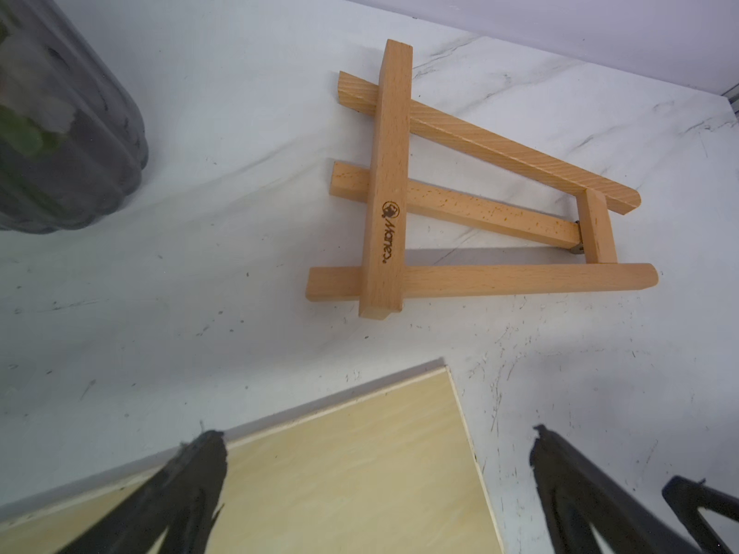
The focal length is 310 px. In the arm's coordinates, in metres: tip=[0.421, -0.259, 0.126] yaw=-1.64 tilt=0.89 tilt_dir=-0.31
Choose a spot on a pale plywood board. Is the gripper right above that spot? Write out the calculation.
Pale plywood board: pixel (362, 478)
Going straight down, the gripper lands at: (337, 428)
Gap right in the picture ≈ 0.016 m
Gap up in the picture ≈ -0.025 m
Picture right, in the arm's axes = (cos(yaw), sin(yaw)) = (cos(-1.64), sin(-1.64)) = (-0.069, -0.998)
Picture up, in the arm's axes = (-sin(yaw), cos(yaw)) = (0.998, -0.069)
Move = gap right × picture right + gap up × picture up = 0.016 × (-0.069, -0.998) + (-0.025) × (0.998, -0.069) = (-0.026, -0.014) m
New position = tip + move = (0.421, -0.259) + (-0.026, -0.014) = (0.395, -0.273) m
Length of the move = √((-0.026)² + (-0.014)²) = 0.030 m
Lined up (within 0.02 m)? 0.030 ≥ 0.02, so no
